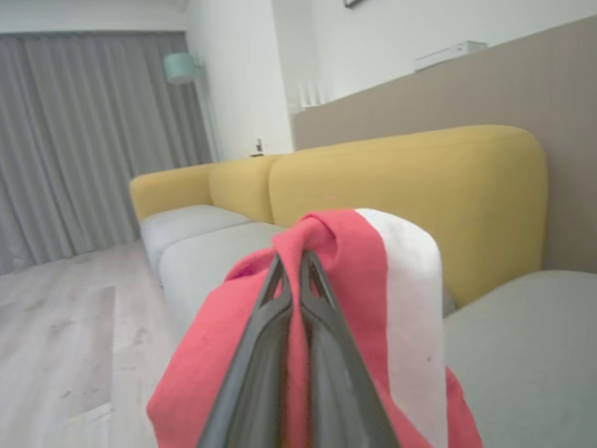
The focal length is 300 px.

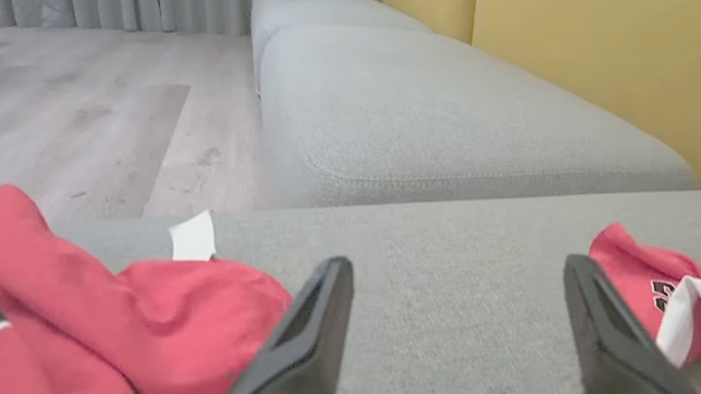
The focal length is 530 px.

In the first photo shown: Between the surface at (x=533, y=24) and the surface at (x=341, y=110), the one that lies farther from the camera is the surface at (x=341, y=110).
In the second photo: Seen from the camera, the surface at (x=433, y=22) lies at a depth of 6.2 ft.
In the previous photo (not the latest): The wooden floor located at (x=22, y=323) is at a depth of 5.2 ft.
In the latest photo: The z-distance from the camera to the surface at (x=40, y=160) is 4.9 ft.
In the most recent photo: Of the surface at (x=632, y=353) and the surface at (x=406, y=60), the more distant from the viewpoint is the surface at (x=406, y=60).
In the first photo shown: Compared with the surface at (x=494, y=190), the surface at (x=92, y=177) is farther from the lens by 7.4 ft.
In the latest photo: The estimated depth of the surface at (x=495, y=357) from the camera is 0.8 ft.
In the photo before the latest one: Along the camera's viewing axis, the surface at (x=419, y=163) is 2.6 ft out.
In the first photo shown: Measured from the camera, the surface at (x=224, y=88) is 8.6 ft away.
